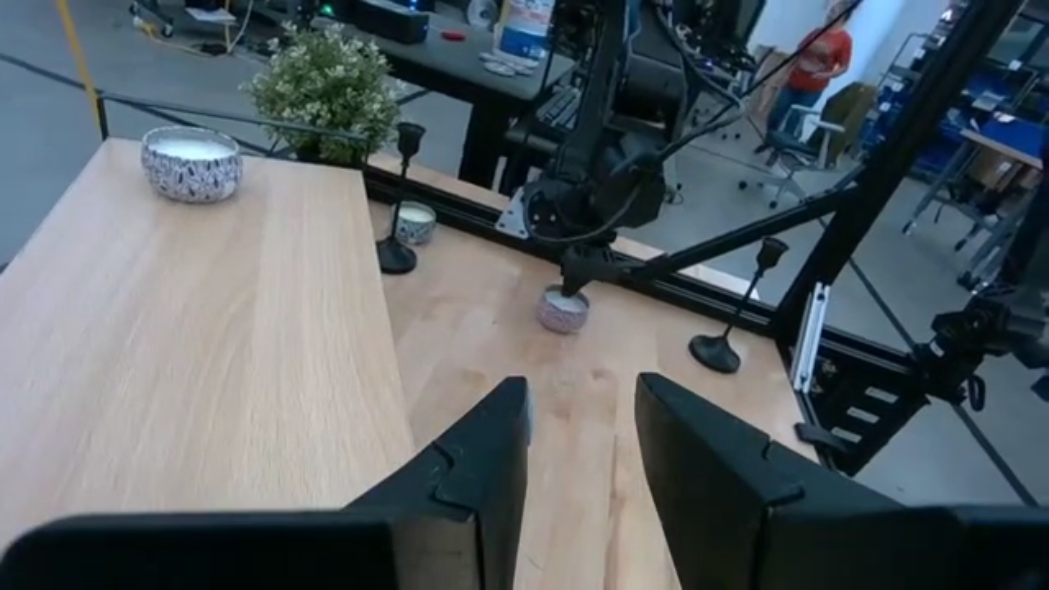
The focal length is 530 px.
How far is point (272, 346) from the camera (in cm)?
28.3
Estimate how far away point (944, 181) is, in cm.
520.8
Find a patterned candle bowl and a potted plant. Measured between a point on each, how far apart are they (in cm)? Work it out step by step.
Patterned candle bowl: at (190, 156), depth ≈ 36.0 cm
Potted plant: at (322, 89), depth ≈ 60.2 cm
Difference in the image plane ≈ 14.3 cm
Depth difference = 60.2 - 36.0 = 24.2 cm
Distance = √(difference in the image plane² + depth difference²) = √(14.3² + 24.2²) = 28.1 cm
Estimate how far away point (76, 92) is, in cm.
265.8
